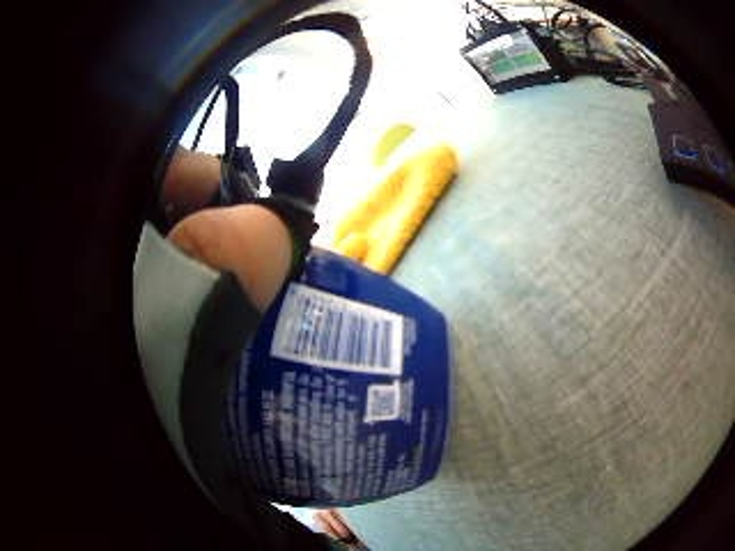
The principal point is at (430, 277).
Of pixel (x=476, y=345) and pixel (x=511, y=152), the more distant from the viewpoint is pixel (x=511, y=152).
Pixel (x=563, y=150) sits 7 cm from the camera.
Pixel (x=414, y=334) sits 7 cm from the camera.
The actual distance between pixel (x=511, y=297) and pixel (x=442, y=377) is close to 4 cm.
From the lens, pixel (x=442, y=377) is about 7 cm away.
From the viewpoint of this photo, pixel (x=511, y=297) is 7 cm away.
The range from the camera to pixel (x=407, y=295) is 8 cm.
